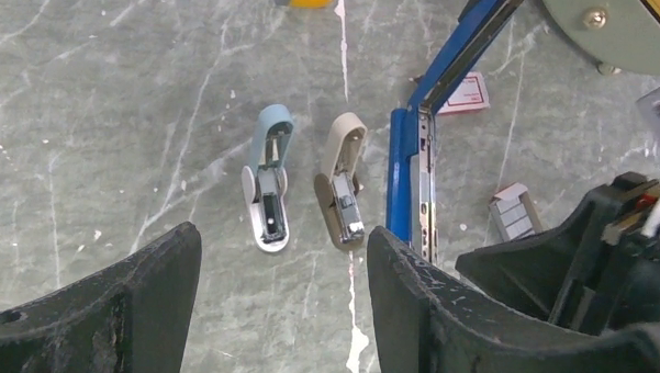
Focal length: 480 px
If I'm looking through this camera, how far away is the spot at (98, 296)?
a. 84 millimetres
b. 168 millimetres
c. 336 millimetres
a. 84 millimetres

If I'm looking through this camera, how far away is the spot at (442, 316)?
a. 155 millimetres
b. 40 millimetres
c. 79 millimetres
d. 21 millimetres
c. 79 millimetres

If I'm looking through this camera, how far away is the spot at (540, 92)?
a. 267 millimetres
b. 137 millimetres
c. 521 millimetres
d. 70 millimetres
c. 521 millimetres

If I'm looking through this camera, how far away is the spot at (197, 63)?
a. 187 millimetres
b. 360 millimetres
b. 360 millimetres

